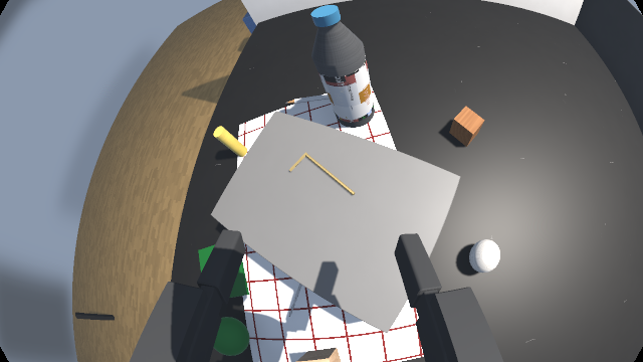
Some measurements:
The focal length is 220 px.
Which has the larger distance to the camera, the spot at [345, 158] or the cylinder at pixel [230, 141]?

The cylinder at pixel [230, 141].

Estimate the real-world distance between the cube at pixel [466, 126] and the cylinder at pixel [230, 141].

363 mm.

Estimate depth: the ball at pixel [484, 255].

195 mm.

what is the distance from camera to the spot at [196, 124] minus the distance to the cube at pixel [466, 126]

1429 mm.

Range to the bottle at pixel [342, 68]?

236 mm.

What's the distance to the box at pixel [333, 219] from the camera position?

220 mm.

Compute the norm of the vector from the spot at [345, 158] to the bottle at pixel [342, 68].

105 mm.

